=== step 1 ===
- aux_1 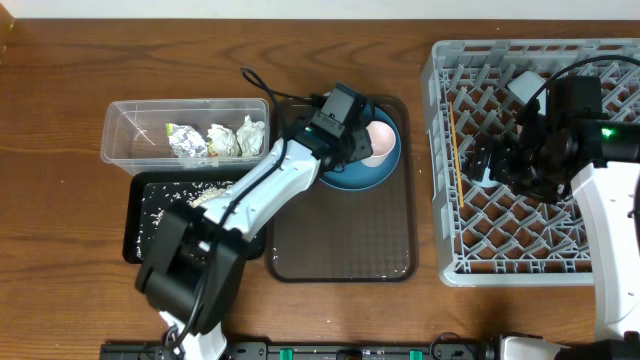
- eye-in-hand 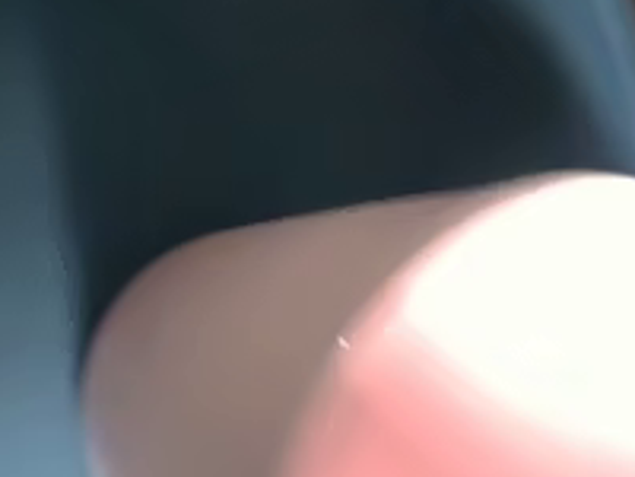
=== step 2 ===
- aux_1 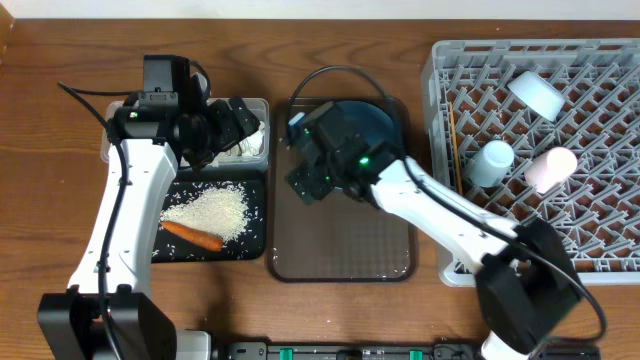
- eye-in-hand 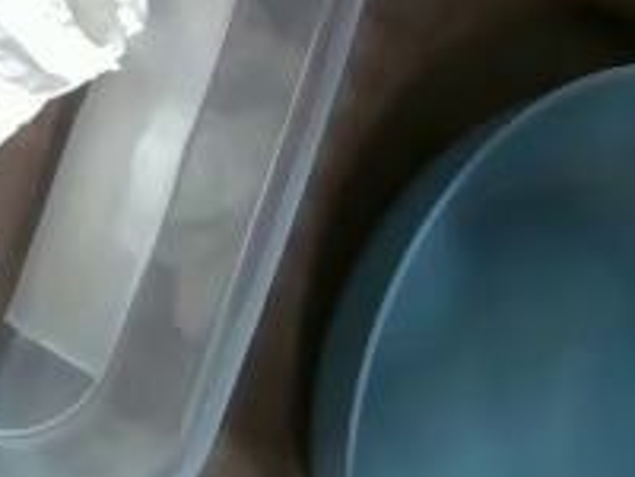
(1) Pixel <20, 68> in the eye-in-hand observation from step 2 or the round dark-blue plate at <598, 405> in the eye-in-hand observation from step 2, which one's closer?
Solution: pixel <20, 68> in the eye-in-hand observation from step 2
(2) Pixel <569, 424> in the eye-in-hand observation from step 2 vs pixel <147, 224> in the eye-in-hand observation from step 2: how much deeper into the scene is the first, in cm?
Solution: 16.3
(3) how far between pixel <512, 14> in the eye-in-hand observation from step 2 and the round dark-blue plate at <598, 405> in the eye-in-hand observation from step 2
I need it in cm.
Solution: 13.9
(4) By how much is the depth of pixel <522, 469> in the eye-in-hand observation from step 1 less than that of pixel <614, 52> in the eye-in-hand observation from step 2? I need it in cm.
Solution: 21.2
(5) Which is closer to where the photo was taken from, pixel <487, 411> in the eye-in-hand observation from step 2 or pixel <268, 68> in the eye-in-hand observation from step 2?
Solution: pixel <268, 68> in the eye-in-hand observation from step 2
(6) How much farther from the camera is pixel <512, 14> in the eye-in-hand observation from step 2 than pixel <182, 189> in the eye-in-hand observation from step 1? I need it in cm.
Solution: 15.7
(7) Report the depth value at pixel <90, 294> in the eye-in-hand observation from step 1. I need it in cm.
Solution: 16.9
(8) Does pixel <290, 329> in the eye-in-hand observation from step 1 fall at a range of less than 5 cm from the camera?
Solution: No
